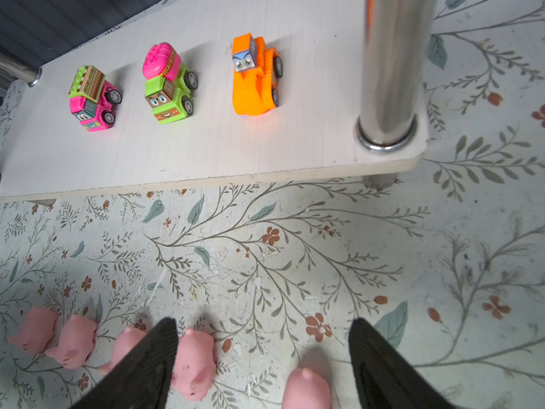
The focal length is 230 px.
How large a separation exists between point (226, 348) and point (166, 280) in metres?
0.089

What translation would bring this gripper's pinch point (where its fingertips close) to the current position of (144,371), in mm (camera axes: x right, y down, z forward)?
(-34, 0, -25)

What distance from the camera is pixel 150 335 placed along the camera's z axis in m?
0.080

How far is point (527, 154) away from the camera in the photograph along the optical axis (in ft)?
0.518

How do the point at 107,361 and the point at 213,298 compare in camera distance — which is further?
the point at 107,361

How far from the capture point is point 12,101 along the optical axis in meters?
0.504

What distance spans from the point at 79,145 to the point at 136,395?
26.3 cm

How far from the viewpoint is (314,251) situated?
19.0cm

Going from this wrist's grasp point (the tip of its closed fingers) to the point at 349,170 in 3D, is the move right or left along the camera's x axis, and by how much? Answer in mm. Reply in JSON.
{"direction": "right", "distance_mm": 50}

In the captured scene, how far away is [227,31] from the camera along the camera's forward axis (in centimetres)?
19.6

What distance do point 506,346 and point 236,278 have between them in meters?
0.182

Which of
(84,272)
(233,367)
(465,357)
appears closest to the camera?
(465,357)

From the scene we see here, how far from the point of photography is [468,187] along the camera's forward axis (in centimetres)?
16.5

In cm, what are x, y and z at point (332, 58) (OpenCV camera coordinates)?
(3.9, -9.1, 15.2)

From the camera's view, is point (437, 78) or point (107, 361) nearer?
point (437, 78)

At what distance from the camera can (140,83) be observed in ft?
0.737

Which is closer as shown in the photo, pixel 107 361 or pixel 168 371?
pixel 168 371

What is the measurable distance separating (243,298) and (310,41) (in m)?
0.196

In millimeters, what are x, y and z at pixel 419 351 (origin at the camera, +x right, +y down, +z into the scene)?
(94, 88, 152)

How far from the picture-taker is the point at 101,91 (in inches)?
8.43

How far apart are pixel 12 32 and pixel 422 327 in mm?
849

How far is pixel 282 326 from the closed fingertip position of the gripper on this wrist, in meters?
0.099

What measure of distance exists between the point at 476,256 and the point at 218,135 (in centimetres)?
19.1

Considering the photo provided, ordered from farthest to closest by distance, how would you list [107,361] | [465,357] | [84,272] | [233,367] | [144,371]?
1. [84,272]
2. [107,361]
3. [233,367]
4. [465,357]
5. [144,371]

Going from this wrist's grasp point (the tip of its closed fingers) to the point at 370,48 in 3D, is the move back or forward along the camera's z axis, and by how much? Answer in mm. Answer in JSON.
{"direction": "back", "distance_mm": 17}

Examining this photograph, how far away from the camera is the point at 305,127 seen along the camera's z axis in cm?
14.6

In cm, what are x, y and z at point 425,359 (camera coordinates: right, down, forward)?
(9.6, 9.1, 15.0)
